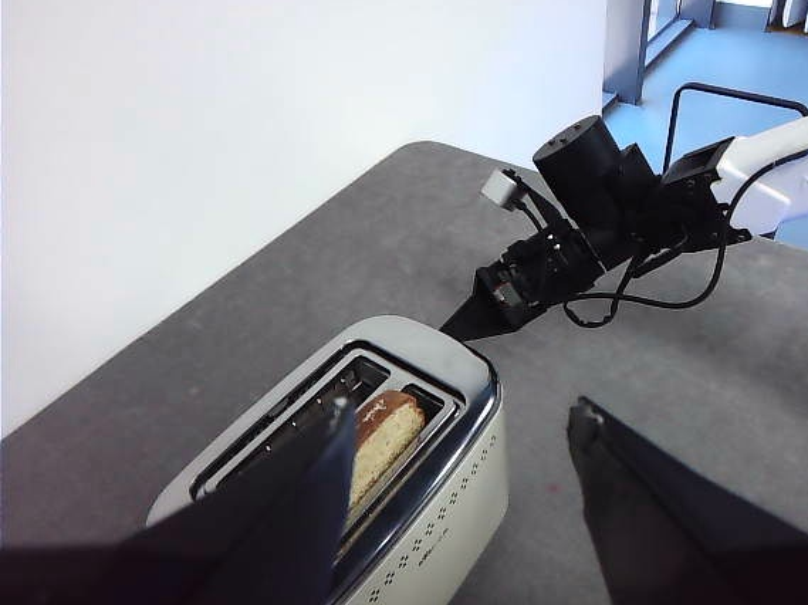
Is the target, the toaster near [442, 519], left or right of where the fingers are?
left
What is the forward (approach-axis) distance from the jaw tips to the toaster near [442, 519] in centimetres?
24.7 cm
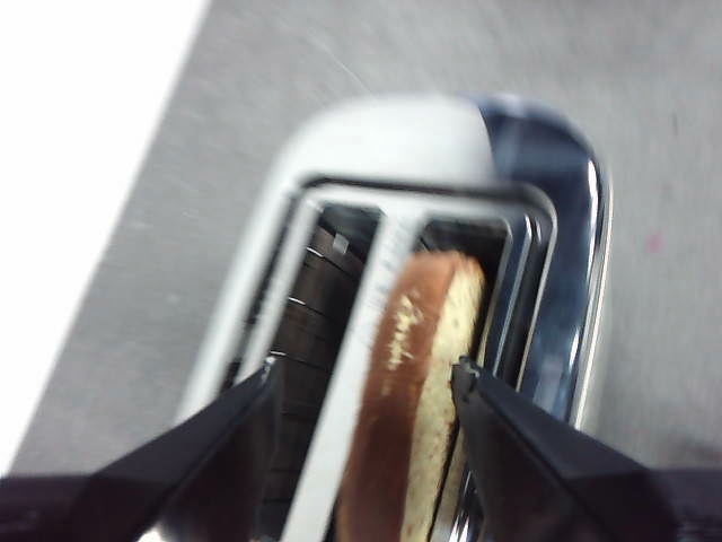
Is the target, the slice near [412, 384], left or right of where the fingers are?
right
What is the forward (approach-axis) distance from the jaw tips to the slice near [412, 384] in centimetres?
1.7 cm
